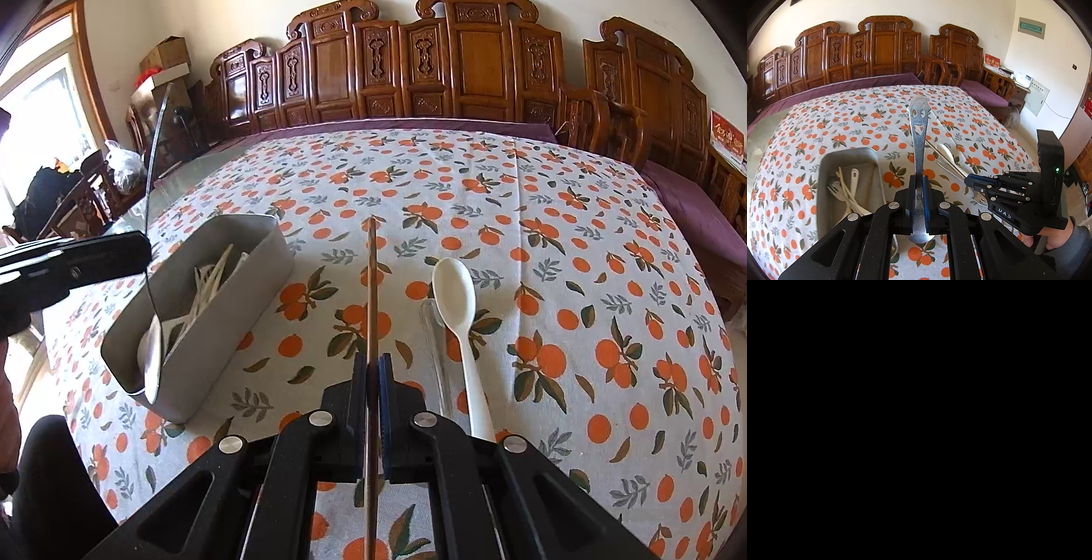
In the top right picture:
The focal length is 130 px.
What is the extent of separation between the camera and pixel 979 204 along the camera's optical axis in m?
0.244

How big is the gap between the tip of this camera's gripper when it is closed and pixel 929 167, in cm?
17.1

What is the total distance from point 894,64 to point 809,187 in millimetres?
1213

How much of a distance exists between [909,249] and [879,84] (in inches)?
40.15

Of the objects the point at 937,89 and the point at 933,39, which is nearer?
the point at 937,89

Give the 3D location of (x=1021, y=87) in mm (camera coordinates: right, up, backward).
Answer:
(1201, 697, -1088)

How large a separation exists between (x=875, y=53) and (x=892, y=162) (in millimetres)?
1153

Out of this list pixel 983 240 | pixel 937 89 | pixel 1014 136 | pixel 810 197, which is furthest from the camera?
pixel 1014 136

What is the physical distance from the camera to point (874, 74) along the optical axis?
105.8cm

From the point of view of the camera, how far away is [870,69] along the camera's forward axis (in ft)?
3.328

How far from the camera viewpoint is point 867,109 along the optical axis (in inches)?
17.53

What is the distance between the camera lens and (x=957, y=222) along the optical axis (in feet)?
0.204

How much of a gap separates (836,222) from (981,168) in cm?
35.2

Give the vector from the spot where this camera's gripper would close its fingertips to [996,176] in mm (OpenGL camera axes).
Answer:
(125, -13, -54)

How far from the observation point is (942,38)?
1.018m

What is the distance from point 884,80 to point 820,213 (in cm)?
106.1

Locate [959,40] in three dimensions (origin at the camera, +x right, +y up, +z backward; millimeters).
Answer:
(435, 1163, -1056)

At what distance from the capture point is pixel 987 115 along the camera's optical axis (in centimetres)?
53.0

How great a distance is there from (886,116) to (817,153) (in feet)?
0.813

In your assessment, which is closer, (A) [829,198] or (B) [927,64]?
(A) [829,198]

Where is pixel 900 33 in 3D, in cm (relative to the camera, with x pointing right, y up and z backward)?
(-17.2, 105.3, -89.7)

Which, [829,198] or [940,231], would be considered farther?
[829,198]

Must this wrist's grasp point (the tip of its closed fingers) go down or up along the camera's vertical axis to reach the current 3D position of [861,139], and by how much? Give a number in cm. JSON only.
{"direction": "up", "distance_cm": 5.5}

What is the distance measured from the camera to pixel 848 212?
193 mm

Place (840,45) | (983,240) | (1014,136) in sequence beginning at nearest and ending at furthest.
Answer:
(983,240) < (840,45) < (1014,136)

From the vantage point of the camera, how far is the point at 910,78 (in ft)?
3.410

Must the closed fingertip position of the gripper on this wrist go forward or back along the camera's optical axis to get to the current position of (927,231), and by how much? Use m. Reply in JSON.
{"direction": "back", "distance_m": 0.064}
